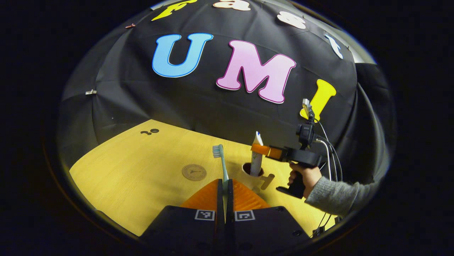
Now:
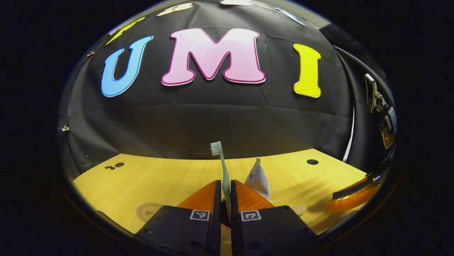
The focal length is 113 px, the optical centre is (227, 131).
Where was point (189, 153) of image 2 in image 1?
[215, 132]
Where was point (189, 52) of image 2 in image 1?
[241, 67]
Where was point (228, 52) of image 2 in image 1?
[267, 76]
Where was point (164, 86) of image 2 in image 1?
[216, 86]
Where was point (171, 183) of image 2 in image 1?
[202, 150]
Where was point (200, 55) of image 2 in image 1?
[248, 72]
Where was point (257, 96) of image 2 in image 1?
[273, 111]
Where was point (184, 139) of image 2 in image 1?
[216, 123]
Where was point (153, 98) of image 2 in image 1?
[204, 90]
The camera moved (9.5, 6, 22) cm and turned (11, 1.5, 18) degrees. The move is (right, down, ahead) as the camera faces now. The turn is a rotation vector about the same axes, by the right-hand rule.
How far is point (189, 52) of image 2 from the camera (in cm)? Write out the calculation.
Match in image 1: (241, 67)
Lens distortion: too large to triangulate
Estimated depth ~ 29.8 cm
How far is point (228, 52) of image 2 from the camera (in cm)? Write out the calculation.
Match in image 1: (267, 76)
Lens distortion: too large to triangulate
Estimated depth ~ 31.8 cm
